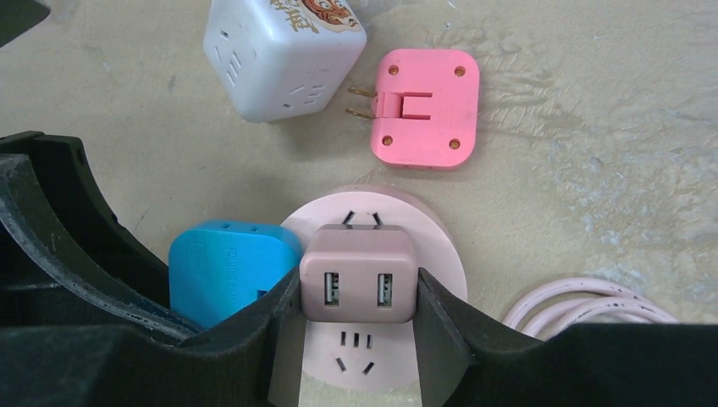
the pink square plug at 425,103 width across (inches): 2
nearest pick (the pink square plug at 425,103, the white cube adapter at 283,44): white cube adapter
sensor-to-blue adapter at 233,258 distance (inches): 6
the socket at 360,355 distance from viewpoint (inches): 7
